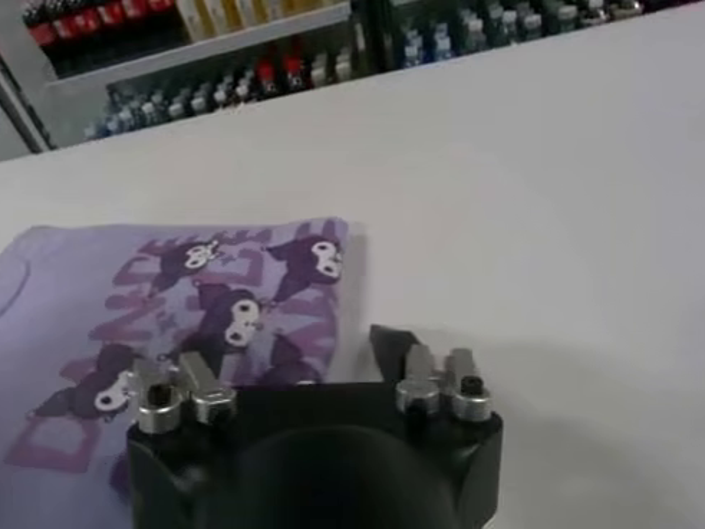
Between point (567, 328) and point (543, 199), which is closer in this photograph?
point (567, 328)

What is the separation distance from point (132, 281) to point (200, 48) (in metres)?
1.121

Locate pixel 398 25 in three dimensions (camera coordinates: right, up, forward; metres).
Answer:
(0.131, 0.695, 1.399)

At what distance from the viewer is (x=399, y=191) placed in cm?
34.1

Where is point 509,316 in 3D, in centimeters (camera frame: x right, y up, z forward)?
(7.5, -2.5, 23.7)

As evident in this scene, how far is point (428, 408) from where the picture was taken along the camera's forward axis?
0.173m

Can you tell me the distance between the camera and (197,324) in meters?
0.265

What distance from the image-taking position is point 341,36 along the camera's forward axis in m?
1.441

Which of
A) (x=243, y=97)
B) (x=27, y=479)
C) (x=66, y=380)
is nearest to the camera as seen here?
(x=27, y=479)

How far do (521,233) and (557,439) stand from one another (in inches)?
5.01

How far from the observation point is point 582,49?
45.4 cm

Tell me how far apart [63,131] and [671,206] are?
159.0 cm

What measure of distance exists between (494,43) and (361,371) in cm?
124.7

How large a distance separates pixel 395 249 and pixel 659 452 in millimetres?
163

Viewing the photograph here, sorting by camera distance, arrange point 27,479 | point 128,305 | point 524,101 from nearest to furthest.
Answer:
1. point 27,479
2. point 128,305
3. point 524,101

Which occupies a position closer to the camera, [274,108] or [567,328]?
[567,328]

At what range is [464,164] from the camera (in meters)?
0.350

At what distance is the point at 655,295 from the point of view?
0.755 ft

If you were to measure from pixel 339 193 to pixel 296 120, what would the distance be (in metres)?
0.156

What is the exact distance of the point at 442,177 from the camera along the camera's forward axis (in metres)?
0.343

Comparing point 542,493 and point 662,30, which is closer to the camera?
point 542,493

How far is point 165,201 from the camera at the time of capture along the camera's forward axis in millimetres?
406

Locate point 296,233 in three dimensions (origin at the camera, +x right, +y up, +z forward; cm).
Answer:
(-3.7, 2.0, 30.8)
